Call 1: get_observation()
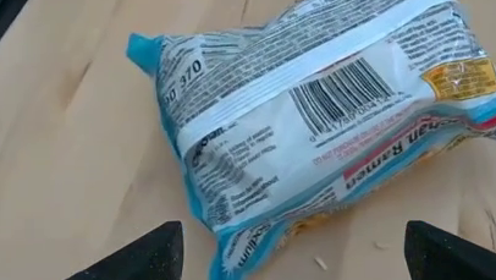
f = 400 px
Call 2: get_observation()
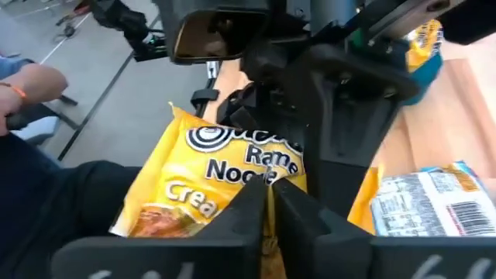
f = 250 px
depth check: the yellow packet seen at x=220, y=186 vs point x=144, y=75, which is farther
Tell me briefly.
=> I think point x=144, y=75.
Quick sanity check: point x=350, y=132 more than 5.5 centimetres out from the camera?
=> Yes.
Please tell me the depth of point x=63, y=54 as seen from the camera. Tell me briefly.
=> It's roughly 324.1 centimetres from the lens.
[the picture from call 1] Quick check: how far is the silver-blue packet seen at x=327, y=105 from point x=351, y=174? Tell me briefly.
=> Best guess: 2.5 centimetres.
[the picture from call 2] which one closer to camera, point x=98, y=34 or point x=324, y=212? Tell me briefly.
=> Pretty sure it's point x=324, y=212.
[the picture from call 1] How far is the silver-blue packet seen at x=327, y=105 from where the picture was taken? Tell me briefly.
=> It's 13.4 centimetres away.
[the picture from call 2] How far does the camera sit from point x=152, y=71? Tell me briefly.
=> Point x=152, y=71 sits about 230.8 centimetres away.
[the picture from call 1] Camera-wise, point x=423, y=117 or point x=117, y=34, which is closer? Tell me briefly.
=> It's point x=423, y=117.
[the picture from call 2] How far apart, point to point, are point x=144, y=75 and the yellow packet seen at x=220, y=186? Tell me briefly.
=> Best guess: 244.9 centimetres.
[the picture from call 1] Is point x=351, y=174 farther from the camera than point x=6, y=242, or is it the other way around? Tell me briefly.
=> It would be point x=6, y=242.
